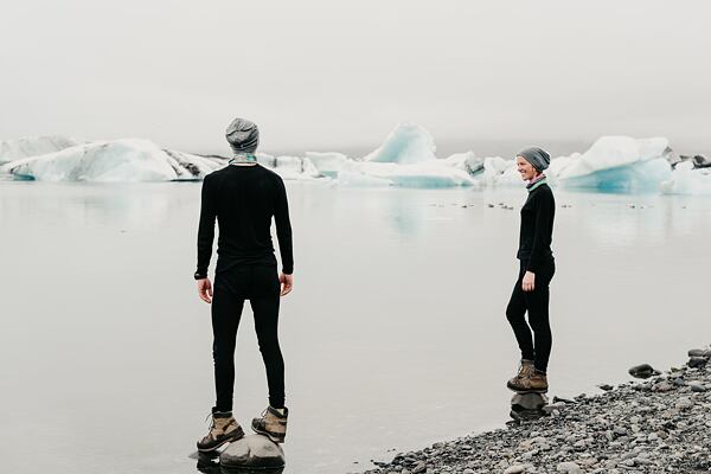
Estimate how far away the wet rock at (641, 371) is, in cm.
820.3
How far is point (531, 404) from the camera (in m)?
6.861
